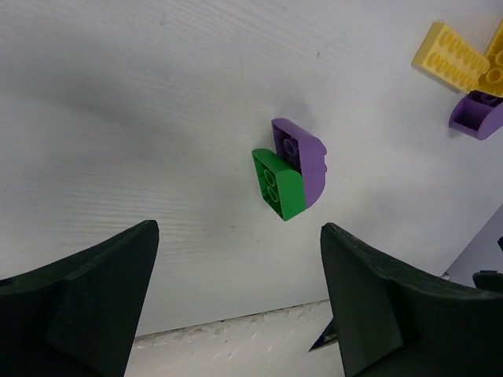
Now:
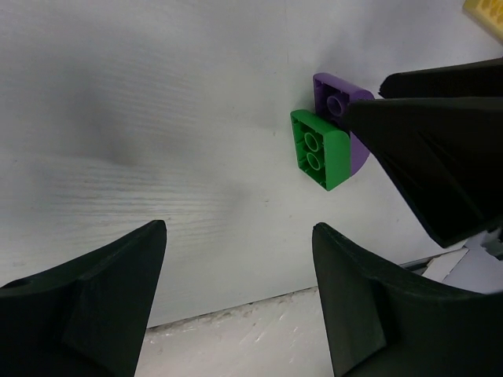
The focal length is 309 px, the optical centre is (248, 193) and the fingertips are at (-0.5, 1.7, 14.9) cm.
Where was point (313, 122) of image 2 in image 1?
[270, 160]
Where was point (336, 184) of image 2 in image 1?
[293, 215]
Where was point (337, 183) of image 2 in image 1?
[293, 214]
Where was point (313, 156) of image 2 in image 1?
[271, 190]
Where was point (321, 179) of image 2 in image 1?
[279, 210]
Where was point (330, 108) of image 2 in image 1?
[286, 149]
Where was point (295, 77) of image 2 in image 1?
[254, 121]
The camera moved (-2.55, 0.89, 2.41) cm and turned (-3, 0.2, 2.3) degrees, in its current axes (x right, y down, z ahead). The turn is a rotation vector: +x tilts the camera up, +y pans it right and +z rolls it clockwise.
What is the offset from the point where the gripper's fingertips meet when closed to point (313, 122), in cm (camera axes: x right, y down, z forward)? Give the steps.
Same point in image 1: (270, 160)
Lens distortion: small
Without the rotation = (270, 160) rotated by (3, -0.2, -2.3) degrees = (267, 143)
Disparity in x = 267 - 313 = -46 px
Pixels from centre = 267 - 248 = 19 px
Depth = (focal length * move right - pixels from centre * move ahead) / disparity = (309 * (-2.55) - 19 * 2.41) / (-46) = (-787.95 - 45.79) / (-46) = -833.74 / (-46) = 18.1 cm
Right of the camera = (x - centre x) * depth / focal length = (313 - 248) * 18.1 / 309 = 3.8 cm
Down from the camera = (y - centre y) * depth / focal length = (122 - 193) * 18.1 / 309 = -4.2 cm
From the fingertips = (right, down, depth) - fingertips = (3.8, -4.2, 18.1) - (-0.5, 1.7, 14.9) = (4.3, -5.9, 3.2) cm
Is that point where the fingertips would close? no
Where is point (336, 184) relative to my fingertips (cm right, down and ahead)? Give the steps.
Same point in image 1: (293, 215)
Lens distortion: small
Without the rotation = (293, 215) rotated by (3, -0.2, -2.3) degrees = (292, 197)
Disparity in x = 292 - 336 = -44 px
Pixels from centre = 292 - 248 = 44 px
Depth = (focal length * move right - pixels from centre * move ahead) / disparity = (309 * (-2.55) - 44 * 2.41) / (-44) = (-787.95 - 106.04) / (-44) = -893.99 / (-44) = 20.3 cm
Right of the camera = (x - centre x) * depth / focal length = (336 - 248) * 20.3 / 309 = 5.8 cm
Down from the camera = (y - centre y) * depth / focal length = (184 - 193) * 20.3 / 309 = -0.6 cm
From the fingertips = (right, down, depth) - fingertips = (5.8, -0.6, 20.3) - (-0.5, 1.7, 14.9) = (6.3, -2.3, 5.4) cm
Is that point where the fingertips would close? no
